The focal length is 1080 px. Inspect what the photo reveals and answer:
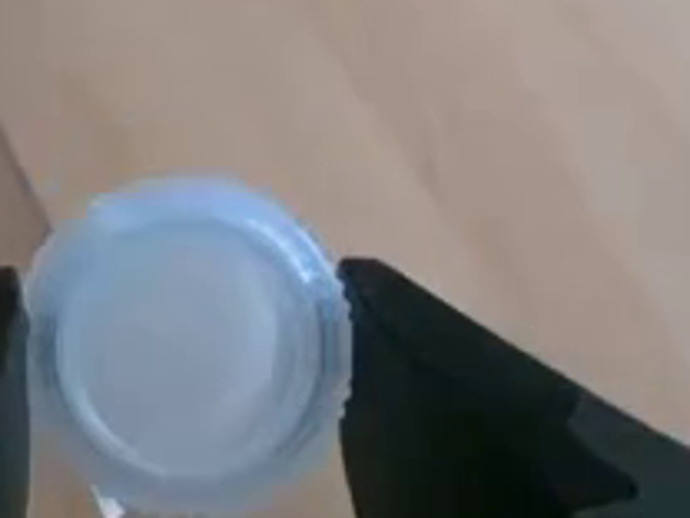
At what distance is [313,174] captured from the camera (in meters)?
0.234

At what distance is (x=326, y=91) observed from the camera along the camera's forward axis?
242 mm

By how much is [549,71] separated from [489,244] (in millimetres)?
47

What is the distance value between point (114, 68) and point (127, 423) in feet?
0.493

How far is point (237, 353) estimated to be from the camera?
100 millimetres

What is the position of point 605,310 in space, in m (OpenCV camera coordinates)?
(0.050, 0.009, 0.237)

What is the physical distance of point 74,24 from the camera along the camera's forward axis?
23.6cm

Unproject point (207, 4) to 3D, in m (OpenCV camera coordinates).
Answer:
(-0.032, -0.059, 0.245)

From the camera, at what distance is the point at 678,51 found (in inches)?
10.46

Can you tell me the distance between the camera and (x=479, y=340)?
9.3 cm

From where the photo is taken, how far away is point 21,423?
9.0 centimetres

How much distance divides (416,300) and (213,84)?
148 millimetres

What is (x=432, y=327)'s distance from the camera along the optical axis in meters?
0.094

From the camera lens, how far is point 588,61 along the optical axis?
26.0 cm

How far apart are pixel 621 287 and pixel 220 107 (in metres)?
0.090

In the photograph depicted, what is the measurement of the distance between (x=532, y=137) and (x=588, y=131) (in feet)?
0.042

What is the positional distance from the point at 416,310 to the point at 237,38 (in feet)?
0.516

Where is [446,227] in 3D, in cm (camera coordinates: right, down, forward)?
(1.9, -0.7, 23.6)
